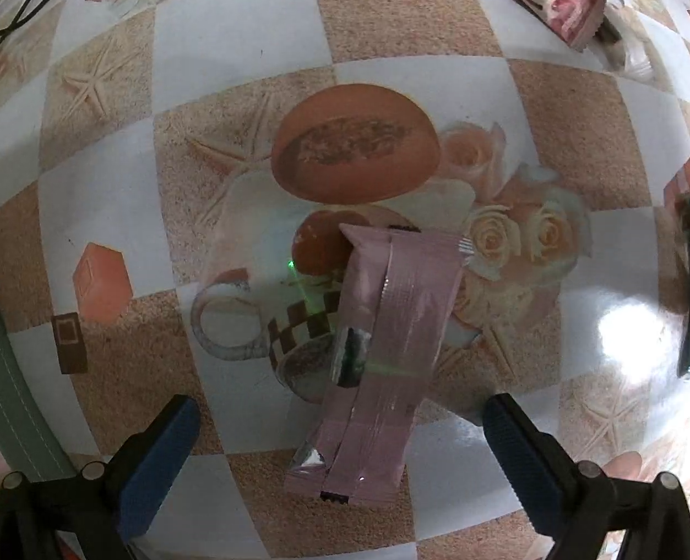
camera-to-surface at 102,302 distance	11.5 cm
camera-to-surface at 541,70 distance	10.7 cm
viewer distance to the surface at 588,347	11.7 cm
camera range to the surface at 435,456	12.1 cm
